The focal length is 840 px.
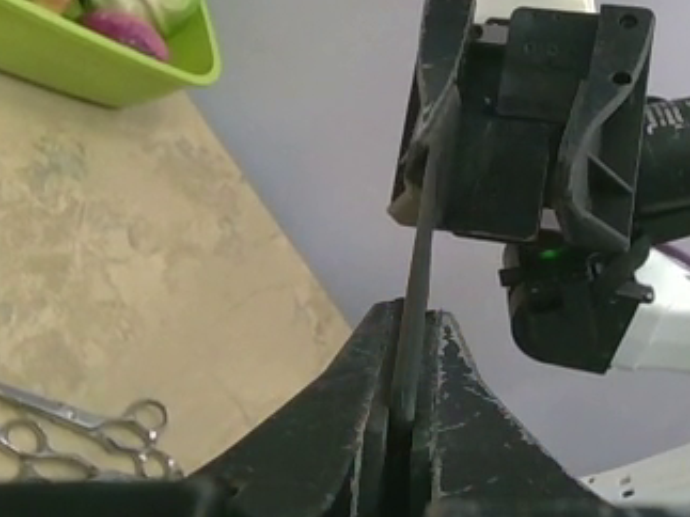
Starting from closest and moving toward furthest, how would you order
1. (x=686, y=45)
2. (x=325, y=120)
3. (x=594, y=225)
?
(x=594, y=225)
(x=686, y=45)
(x=325, y=120)

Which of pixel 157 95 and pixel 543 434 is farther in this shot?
pixel 543 434

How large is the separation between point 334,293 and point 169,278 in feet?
0.92

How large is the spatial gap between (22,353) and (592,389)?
22.98 inches

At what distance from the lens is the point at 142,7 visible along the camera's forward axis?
2.202 feet

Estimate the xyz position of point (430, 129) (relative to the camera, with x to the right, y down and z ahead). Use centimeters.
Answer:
(2.9, -4.4, 27.9)

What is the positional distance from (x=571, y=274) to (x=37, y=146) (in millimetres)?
388

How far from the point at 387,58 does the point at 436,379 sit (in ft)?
2.41

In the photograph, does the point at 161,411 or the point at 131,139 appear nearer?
the point at 161,411

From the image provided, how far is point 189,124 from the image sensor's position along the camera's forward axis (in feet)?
2.61

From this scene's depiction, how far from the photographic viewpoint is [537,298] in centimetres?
42.5

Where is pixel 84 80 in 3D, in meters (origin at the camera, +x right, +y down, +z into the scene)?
(-0.191, -0.133, 0.636)

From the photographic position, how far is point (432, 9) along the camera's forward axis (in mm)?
343

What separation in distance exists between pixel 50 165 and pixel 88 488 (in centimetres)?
60.9

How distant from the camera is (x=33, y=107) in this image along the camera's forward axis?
0.63 metres

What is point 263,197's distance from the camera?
0.89m

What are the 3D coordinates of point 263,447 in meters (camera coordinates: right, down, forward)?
(-0.008, 0.019, 0.089)

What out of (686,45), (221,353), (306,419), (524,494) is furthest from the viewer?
(686,45)

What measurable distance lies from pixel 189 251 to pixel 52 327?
0.17 meters

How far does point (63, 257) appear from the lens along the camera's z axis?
576mm

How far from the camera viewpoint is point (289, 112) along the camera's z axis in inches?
33.66

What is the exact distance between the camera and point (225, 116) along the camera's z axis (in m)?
0.87
